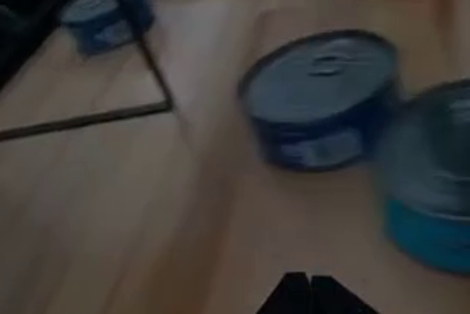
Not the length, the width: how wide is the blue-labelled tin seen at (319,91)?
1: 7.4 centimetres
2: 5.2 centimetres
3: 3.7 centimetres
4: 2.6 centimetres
1
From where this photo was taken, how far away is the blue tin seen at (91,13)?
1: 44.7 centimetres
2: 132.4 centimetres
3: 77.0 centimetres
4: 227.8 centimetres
1
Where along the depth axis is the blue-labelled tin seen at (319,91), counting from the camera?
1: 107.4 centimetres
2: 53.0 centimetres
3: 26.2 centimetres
3
